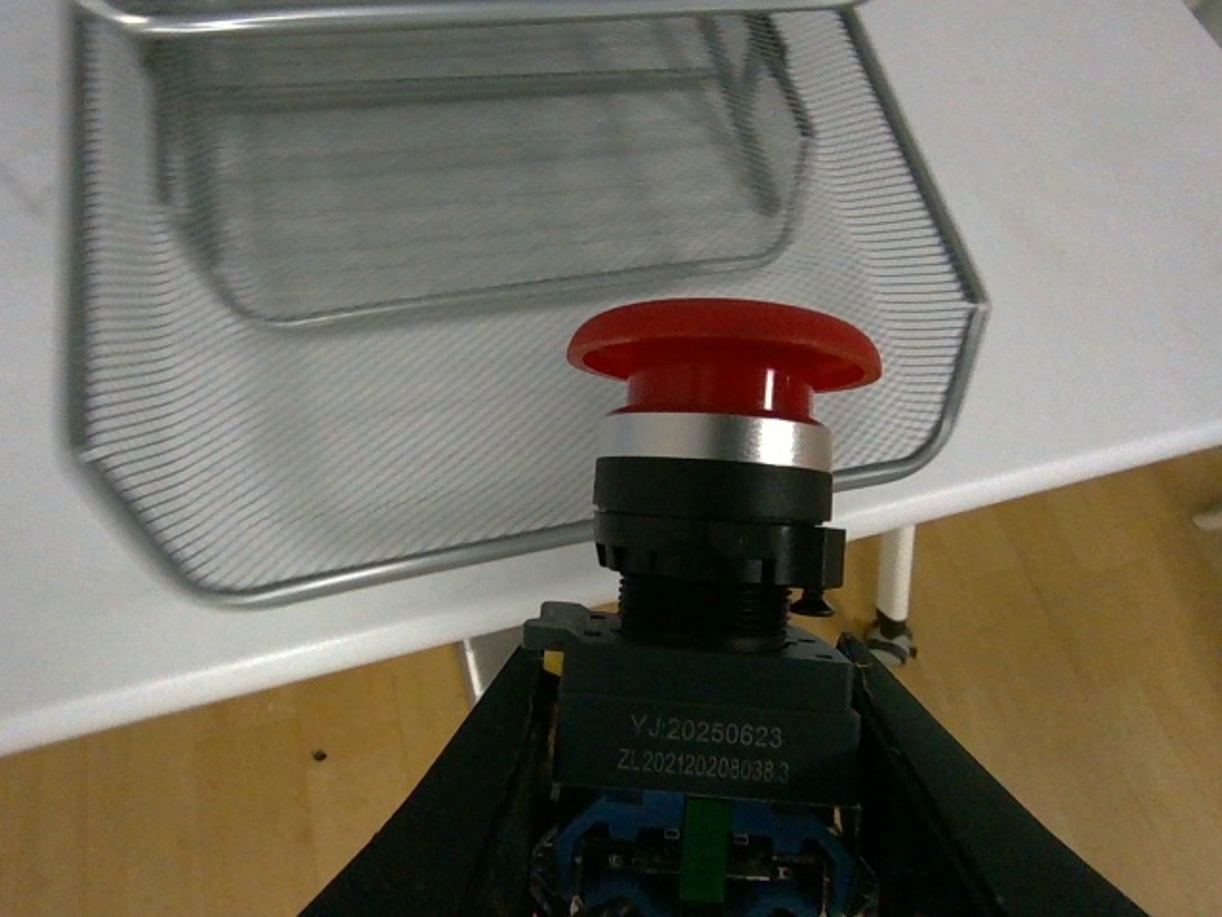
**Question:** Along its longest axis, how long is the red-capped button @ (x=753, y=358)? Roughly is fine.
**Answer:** Around 4 centimeters, longest side.

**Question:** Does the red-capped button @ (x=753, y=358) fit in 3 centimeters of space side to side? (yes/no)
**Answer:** Yes.

